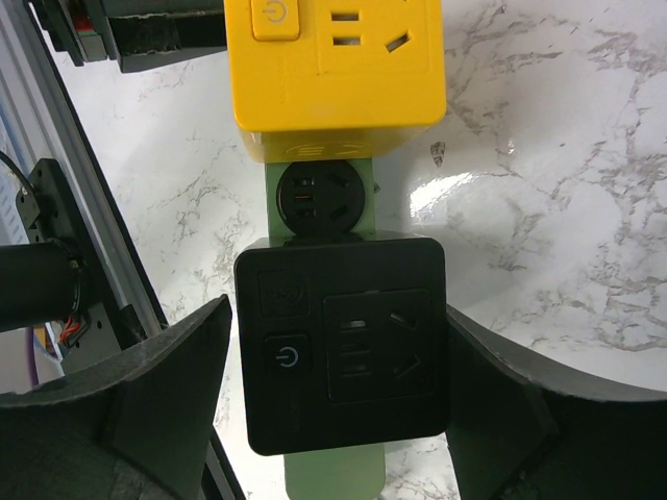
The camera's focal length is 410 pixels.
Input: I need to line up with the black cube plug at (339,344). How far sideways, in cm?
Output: Right by 0.4 centimeters
